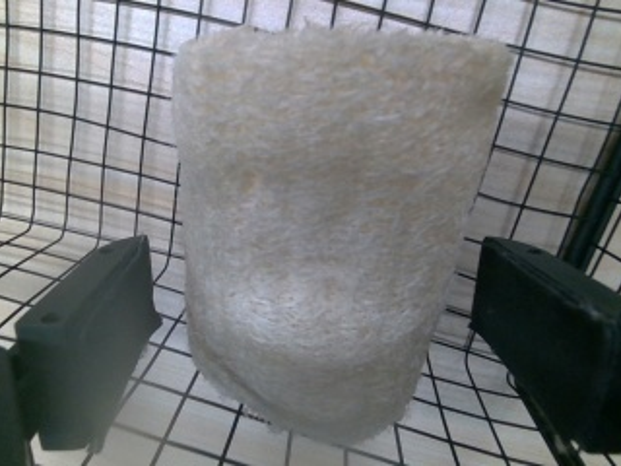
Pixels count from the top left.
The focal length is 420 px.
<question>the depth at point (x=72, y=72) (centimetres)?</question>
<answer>13.1 centimetres</answer>
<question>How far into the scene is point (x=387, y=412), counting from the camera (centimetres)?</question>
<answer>7.5 centimetres</answer>
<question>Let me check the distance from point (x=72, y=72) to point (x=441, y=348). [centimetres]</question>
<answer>15.1 centimetres</answer>
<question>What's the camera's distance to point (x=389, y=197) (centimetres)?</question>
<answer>6.8 centimetres</answer>
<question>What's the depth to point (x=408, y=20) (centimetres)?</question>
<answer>11.7 centimetres</answer>
